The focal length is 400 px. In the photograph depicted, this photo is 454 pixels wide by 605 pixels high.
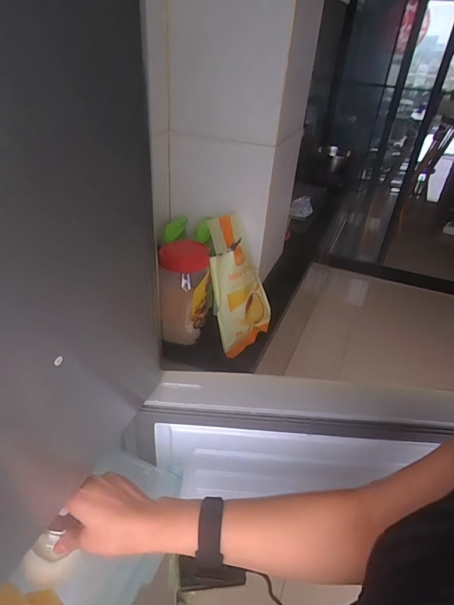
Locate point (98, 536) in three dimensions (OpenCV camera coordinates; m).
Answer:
(-0.129, 0.234, 0.386)

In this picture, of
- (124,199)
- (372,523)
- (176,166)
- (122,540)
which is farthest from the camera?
(176,166)

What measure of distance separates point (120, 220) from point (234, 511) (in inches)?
14.40

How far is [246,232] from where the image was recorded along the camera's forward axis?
98.5 centimetres

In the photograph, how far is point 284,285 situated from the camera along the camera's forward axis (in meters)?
2.030

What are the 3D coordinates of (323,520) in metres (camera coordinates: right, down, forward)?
(0.089, 0.201, 0.362)

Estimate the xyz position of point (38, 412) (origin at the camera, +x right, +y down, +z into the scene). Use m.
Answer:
(-0.243, 0.142, 0.504)

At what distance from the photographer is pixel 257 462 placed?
56.1 centimetres

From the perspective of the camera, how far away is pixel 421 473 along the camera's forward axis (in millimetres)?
315

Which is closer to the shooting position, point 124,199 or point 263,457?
point 124,199

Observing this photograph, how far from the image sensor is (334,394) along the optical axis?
1.792 feet

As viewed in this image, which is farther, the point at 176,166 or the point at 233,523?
the point at 176,166

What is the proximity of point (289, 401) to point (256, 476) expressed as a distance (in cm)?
13.7

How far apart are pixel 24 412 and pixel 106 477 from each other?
15.1 centimetres

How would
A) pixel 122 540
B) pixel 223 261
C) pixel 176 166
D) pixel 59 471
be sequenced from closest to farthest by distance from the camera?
pixel 122 540, pixel 59 471, pixel 223 261, pixel 176 166

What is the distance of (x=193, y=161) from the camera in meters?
1.003

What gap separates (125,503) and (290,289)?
5.719 feet

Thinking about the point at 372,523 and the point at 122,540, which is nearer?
the point at 372,523

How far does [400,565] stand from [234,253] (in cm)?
70.4

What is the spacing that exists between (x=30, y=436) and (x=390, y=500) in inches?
16.50

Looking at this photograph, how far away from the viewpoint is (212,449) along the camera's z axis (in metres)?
0.549

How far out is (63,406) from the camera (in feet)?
1.694

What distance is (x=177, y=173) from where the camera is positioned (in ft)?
3.408
